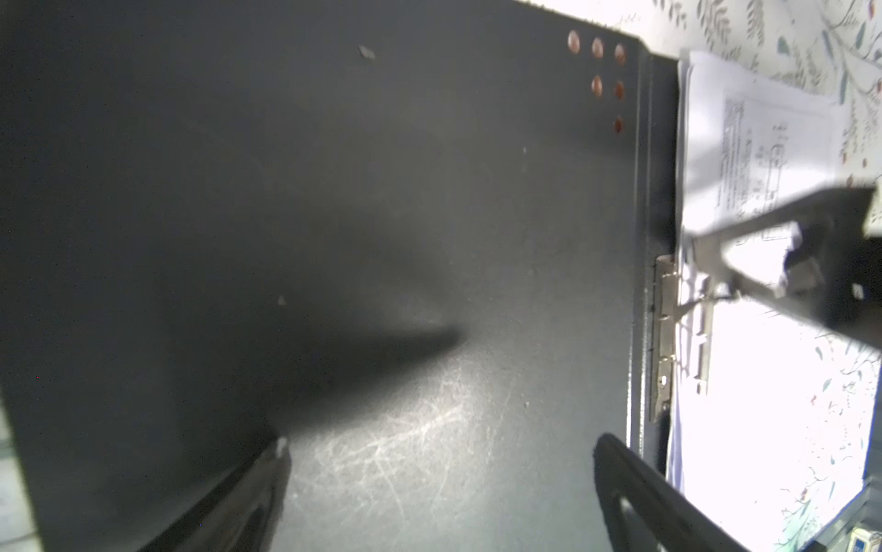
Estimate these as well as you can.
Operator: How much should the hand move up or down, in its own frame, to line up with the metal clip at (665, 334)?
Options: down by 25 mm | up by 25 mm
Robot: down by 25 mm
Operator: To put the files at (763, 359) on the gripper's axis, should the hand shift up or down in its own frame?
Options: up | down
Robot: down
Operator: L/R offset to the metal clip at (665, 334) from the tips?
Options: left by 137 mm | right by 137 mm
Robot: right by 137 mm
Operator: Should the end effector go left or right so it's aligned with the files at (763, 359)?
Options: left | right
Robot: right
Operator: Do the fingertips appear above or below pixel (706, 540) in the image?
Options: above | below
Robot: above
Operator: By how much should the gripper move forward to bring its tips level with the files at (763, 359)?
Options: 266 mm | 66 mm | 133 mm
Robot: 133 mm
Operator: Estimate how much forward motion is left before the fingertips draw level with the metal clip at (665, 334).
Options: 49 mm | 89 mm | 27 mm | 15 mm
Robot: 89 mm
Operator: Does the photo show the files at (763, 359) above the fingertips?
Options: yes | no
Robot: yes
